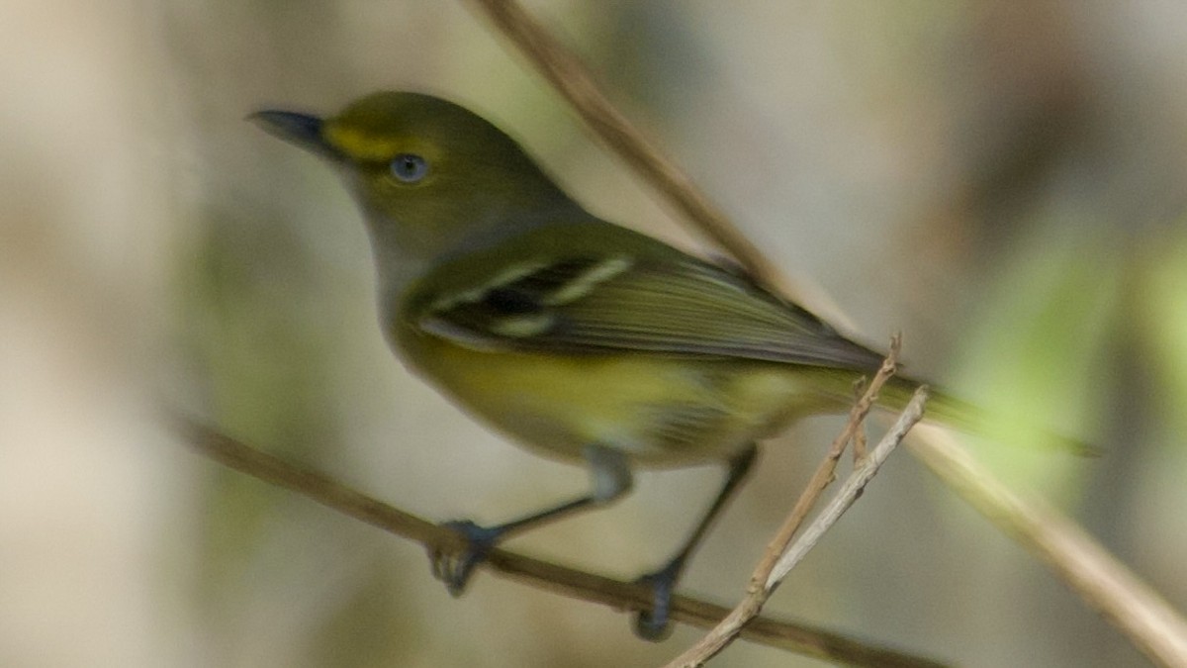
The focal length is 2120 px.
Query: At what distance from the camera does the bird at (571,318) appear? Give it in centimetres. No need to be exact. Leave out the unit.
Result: 31
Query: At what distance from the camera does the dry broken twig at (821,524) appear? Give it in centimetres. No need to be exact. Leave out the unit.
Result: 23
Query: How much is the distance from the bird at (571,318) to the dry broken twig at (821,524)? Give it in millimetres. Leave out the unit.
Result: 84
